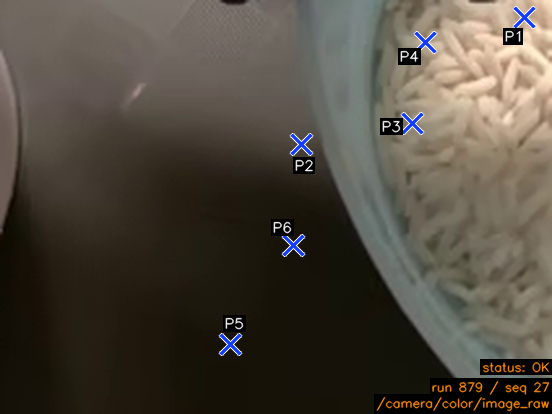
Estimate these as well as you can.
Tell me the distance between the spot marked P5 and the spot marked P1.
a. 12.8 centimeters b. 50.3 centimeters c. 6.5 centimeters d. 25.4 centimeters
c
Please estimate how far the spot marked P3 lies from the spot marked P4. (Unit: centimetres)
1.2 centimeters.
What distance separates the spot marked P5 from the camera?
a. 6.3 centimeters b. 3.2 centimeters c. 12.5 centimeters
c
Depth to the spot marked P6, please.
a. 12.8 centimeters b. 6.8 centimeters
a
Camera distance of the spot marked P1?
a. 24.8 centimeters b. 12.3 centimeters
b
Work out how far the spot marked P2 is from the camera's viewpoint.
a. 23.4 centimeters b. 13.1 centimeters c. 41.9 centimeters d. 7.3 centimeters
b
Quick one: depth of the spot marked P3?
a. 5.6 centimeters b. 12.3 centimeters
b
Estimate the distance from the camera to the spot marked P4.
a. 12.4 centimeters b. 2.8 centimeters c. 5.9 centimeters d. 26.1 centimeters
a
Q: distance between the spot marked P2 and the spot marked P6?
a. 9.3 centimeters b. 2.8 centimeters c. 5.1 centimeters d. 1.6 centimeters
d
